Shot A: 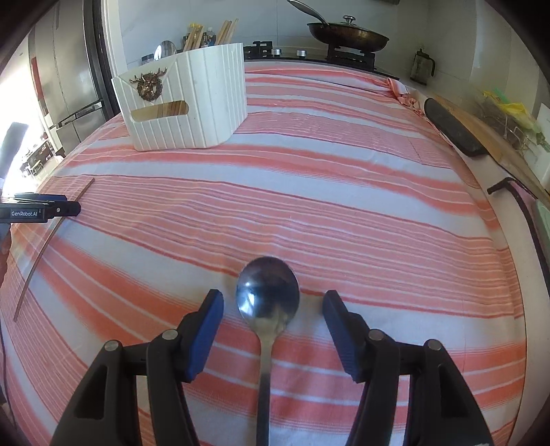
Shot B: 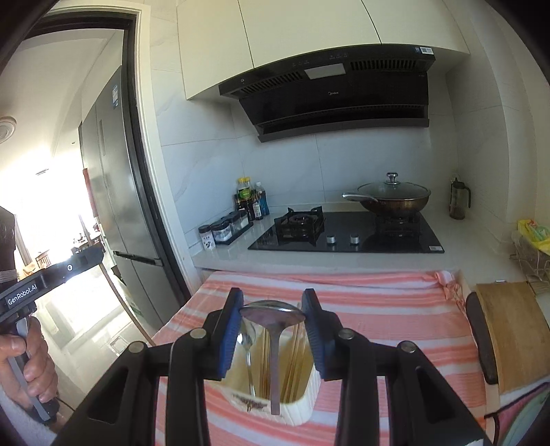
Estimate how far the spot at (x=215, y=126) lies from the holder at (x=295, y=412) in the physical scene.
122.1 centimetres

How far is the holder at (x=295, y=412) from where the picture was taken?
23.0 centimetres

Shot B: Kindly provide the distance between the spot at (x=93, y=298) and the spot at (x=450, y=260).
441.1 centimetres

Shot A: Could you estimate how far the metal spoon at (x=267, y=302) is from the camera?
10.5 centimetres

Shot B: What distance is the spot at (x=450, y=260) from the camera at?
49.0 centimetres

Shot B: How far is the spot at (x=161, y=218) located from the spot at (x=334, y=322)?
86.0 centimetres

